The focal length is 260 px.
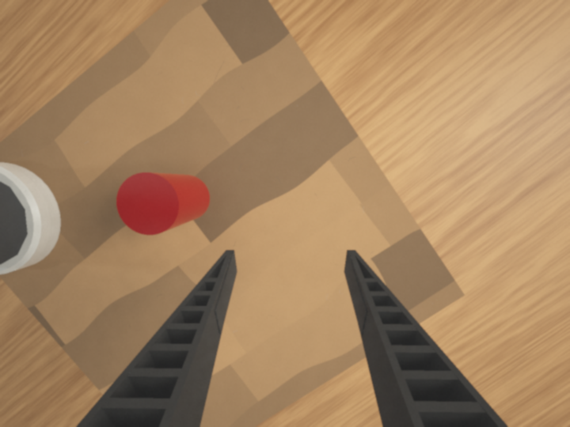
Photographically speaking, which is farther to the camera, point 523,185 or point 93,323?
point 93,323

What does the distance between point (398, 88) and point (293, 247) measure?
15.1 cm

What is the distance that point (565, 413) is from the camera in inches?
9.14

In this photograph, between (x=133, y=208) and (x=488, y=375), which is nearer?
(x=133, y=208)

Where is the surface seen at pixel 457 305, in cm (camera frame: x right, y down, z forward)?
(14.9, 7.9, 22.1)

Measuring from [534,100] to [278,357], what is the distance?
29.5 cm

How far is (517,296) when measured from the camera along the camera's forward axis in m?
0.22

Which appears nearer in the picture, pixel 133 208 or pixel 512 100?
pixel 133 208

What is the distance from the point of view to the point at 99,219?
216mm

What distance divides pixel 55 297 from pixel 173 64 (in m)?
0.22

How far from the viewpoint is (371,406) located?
0.23 meters

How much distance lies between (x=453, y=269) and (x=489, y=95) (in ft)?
0.46

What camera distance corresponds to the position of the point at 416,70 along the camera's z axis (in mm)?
198

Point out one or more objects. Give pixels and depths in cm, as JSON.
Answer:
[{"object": "cylinder", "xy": [161, 201], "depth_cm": 15.3}]

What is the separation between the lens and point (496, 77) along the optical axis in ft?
0.65

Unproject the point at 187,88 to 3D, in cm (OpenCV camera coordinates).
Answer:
(-7.7, -9.8, 20.2)

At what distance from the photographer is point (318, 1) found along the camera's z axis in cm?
19.3

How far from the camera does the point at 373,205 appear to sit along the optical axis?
0.691 feet
